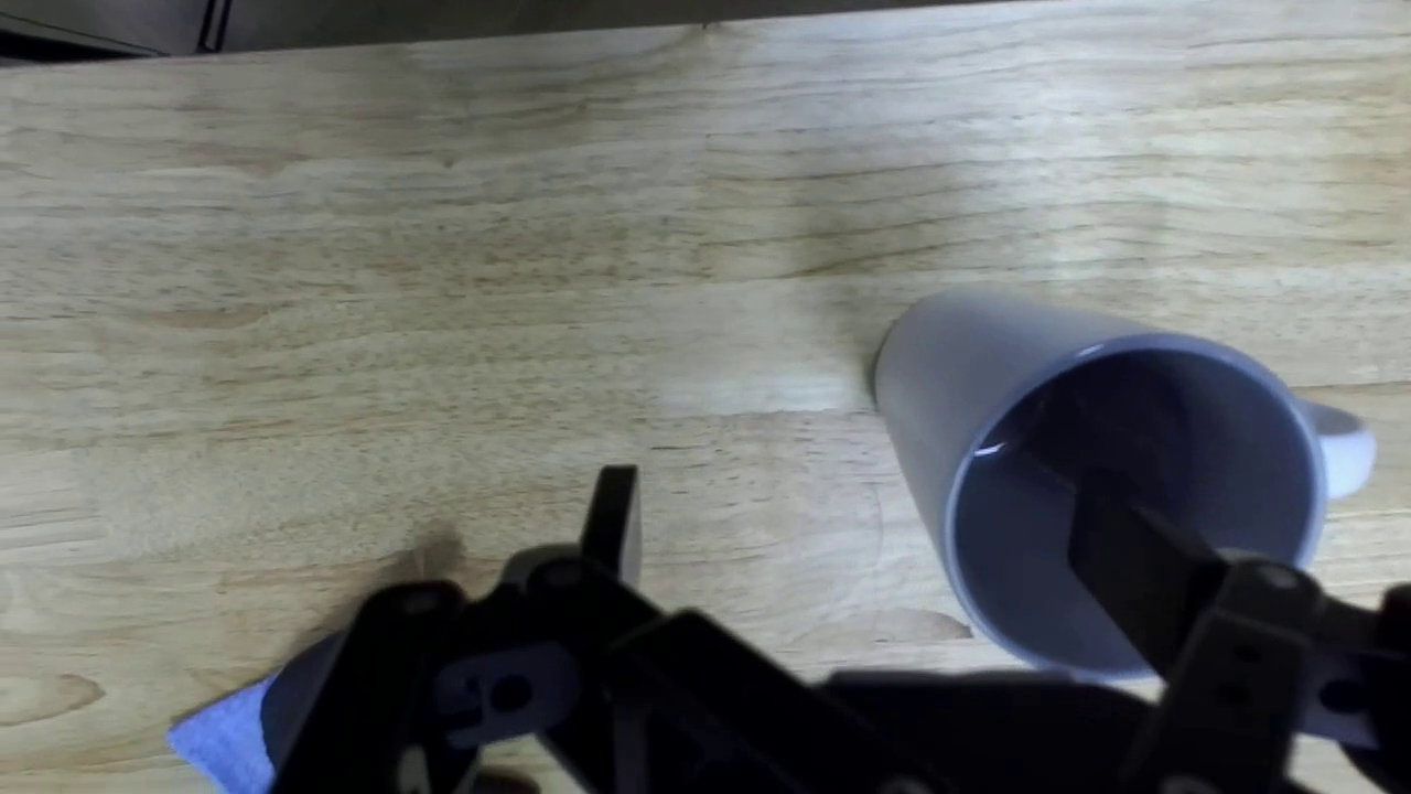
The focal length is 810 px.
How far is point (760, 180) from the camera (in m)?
0.28
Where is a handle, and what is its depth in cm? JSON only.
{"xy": [1348, 457], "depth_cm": 20.1}
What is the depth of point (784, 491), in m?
0.32
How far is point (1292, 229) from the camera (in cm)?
28.5
